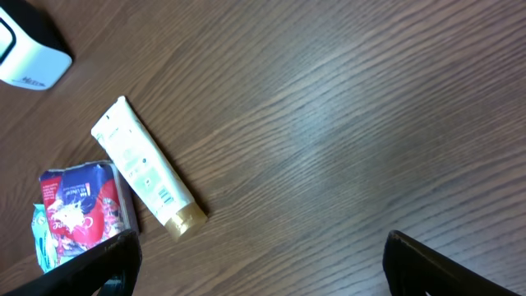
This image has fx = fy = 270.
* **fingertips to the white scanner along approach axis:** 31.4 cm
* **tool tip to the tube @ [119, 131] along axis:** 26.8 cm
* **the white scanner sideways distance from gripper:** 31.7 cm left
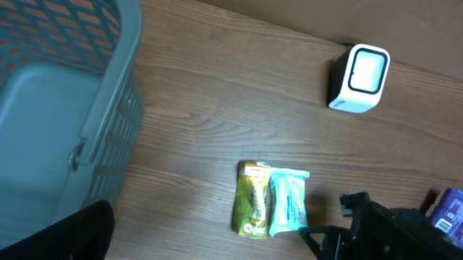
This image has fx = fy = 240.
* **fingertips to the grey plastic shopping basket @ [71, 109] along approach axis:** 32.5 cm
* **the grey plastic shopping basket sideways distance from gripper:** 29.2 cm left
